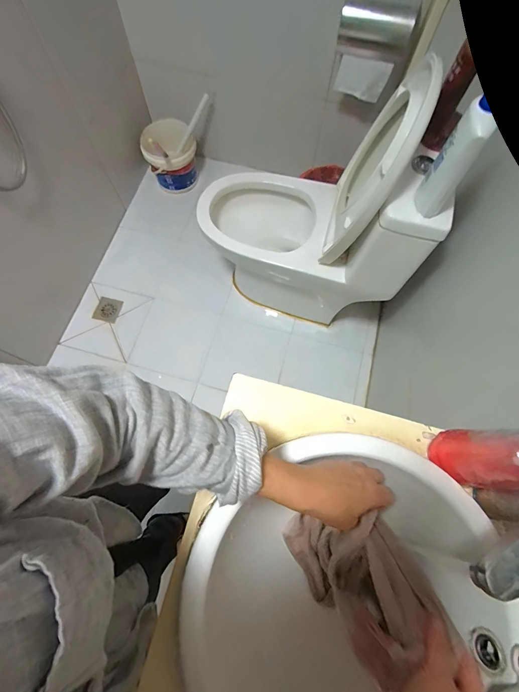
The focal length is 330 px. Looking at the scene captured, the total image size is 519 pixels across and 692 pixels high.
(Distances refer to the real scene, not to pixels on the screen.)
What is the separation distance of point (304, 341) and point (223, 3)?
1.269 metres

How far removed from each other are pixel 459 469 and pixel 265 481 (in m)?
0.251

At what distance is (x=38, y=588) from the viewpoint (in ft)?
0.614

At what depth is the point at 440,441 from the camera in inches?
17.05

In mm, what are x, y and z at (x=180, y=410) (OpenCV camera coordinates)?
(-69, 57, 288)

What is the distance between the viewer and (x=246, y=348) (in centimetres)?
148.7

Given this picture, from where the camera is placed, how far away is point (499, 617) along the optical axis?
373 millimetres

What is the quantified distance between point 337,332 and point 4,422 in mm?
1260

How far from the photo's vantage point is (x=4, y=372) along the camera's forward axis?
20.6cm

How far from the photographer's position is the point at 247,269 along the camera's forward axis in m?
1.330

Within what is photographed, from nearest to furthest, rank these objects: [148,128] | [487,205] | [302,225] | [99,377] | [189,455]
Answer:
[99,377]
[189,455]
[487,205]
[302,225]
[148,128]

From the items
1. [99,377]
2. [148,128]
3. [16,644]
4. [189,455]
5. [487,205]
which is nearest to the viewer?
[16,644]

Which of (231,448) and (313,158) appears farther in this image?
(313,158)

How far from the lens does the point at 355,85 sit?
1.099 metres

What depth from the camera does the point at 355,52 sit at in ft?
3.325

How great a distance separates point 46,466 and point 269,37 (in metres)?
1.589

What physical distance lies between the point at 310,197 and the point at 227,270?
48.1cm

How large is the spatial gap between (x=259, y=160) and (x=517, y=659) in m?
1.750

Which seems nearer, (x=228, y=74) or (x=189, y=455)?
(x=189, y=455)

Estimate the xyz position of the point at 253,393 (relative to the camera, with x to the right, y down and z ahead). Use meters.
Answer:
(-0.009, 0.069, 0.472)

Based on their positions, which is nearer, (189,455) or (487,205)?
(189,455)

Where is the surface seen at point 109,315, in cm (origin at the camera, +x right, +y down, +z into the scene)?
(-66.1, -13.3, 143.3)

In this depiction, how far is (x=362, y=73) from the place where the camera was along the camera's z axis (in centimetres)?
106.2
